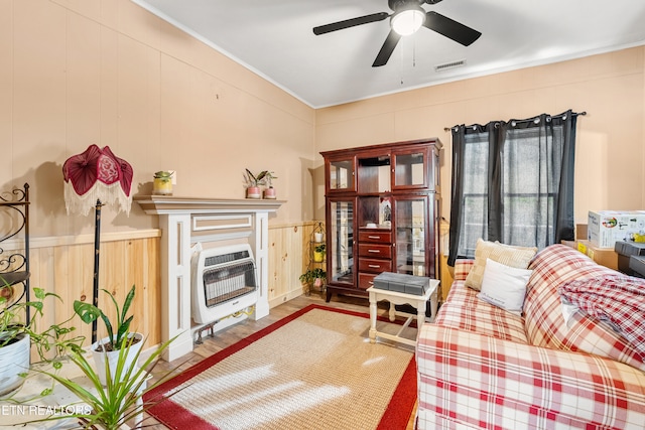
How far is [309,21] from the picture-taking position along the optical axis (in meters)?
2.35

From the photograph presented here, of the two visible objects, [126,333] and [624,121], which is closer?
[126,333]

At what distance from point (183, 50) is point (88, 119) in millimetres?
1034

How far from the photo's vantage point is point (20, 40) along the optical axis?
1.63 meters

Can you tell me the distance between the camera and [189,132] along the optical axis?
8.29 ft

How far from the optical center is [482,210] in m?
3.20

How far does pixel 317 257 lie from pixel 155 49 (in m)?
2.89

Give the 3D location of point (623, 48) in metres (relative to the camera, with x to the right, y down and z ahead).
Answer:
(2.86, -1.58, 2.69)

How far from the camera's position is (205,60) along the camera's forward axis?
8.67ft

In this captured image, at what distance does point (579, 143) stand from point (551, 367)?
9.27ft

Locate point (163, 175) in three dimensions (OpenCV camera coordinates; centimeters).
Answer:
(-122, -30, 217)

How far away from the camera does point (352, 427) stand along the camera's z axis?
158 centimetres

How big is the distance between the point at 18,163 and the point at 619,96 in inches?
189

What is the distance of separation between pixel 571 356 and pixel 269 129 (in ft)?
10.7

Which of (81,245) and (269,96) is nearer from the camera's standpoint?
(81,245)

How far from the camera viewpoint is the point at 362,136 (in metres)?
3.98

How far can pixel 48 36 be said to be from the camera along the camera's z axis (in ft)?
5.69

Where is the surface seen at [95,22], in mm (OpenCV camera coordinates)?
(-1547, -1310, 1923)

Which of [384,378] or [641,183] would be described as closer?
[384,378]

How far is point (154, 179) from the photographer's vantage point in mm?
2188

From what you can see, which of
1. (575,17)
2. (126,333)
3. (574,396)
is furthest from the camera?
(575,17)

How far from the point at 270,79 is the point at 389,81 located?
4.74 ft

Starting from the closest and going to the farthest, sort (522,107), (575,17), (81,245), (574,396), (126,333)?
(574,396) → (126,333) → (81,245) → (575,17) → (522,107)
